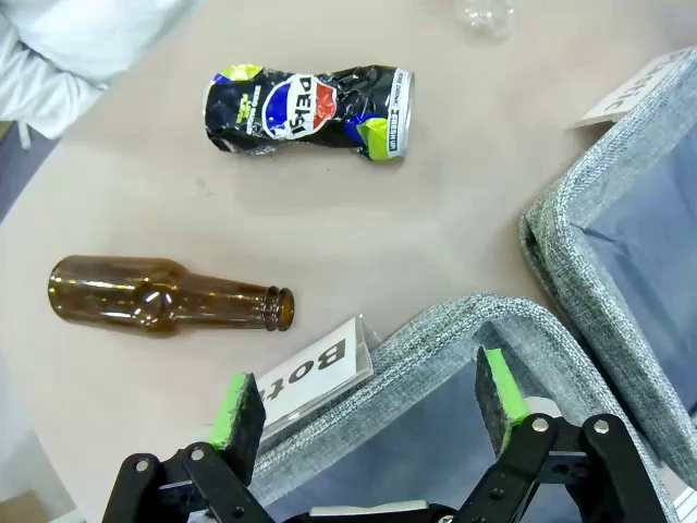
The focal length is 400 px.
farther target (the point at (530,218), the point at (366,243)) ... The point at (366,243)
distance to the point at (150,72) minus distance to the point at (597,86) ... 6.4 cm
nearest pick (the point at (304,401), the point at (579,74)) ... The point at (304,401)
camera range to the point at (486,316) ... 16.6 cm
